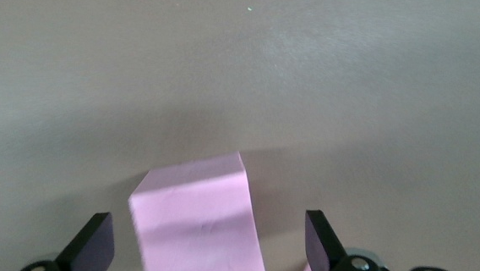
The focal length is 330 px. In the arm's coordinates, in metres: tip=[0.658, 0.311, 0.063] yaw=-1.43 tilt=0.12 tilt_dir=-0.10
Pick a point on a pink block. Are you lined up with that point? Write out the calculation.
Pink block: at (199, 236)
Spot straight below the gripper: (209, 210)
Offset right in the picture ≈ -0.006 m
Offset up in the picture ≈ -0.014 m
Picture right, in the arm's axes = (cos(yaw), sin(yaw)) = (cos(-1.43), sin(-1.43)) = (0.140, -0.990)
Picture up, in the arm's axes = (-sin(yaw), cos(yaw)) = (0.990, 0.140)
Move = offset right * picture right + offset up * picture up = -0.006 * (0.140, -0.990) + (-0.014) * (0.990, 0.140) = (-0.015, 0.004) m
Target = tip + move = (0.658, 0.311) + (-0.015, 0.004) = (0.643, 0.315) m
Length of the move = sqrt((-0.015)^2 + 0.004^2) = 0.016 m
Lined up (within 0.02 m)? 0.016 < 0.02, so yes
